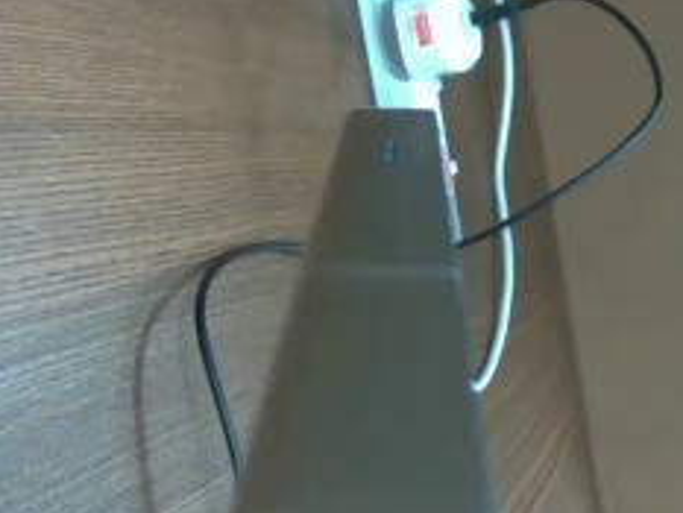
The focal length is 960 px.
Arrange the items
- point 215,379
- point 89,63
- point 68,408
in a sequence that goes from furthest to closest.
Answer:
point 215,379
point 89,63
point 68,408

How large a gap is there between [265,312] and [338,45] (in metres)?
0.187

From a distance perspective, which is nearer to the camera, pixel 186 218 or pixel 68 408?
pixel 68 408

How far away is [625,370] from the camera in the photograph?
93.9 cm

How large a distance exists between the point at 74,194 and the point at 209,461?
0.113m

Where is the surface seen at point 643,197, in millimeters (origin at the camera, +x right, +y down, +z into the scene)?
(291, -56, 913)

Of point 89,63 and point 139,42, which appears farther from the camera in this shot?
point 139,42

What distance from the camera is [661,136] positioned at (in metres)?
0.900

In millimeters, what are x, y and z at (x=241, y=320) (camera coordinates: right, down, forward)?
(-41, 27, 396)

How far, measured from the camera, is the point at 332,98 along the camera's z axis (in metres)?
0.516

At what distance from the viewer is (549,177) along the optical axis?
3.111 ft

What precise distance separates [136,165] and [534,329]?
54.4cm

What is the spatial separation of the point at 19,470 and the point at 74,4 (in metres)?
0.160

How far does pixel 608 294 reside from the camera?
0.938 meters

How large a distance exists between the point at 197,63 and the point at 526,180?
20.63 inches

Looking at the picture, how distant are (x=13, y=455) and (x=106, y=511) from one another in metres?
0.044

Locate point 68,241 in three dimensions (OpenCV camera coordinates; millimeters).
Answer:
(-88, -4, 311)

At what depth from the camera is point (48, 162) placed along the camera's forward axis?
0.309 metres

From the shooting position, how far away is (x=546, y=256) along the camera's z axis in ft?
2.986

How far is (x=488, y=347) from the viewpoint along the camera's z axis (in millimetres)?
701

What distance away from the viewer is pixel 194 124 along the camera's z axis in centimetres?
38.9

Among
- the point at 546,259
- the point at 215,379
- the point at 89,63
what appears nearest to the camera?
the point at 89,63

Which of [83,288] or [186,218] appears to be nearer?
[83,288]
